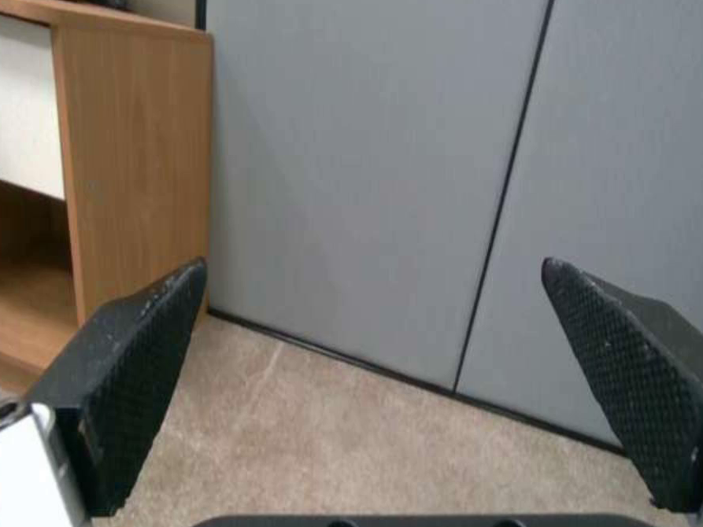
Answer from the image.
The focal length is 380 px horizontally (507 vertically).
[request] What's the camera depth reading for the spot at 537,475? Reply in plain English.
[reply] Depth: 68.7 cm.
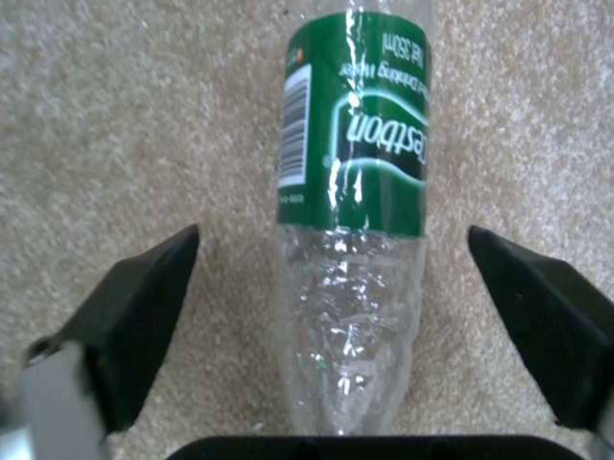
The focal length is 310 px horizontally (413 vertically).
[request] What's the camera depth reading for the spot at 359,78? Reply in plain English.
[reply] Depth: 9.8 cm.
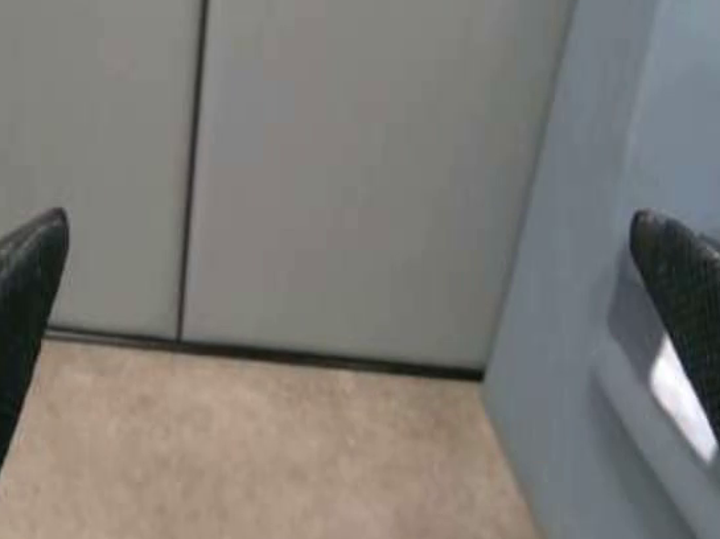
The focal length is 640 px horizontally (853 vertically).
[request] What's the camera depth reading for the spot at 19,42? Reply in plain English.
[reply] Depth: 62.9 cm.
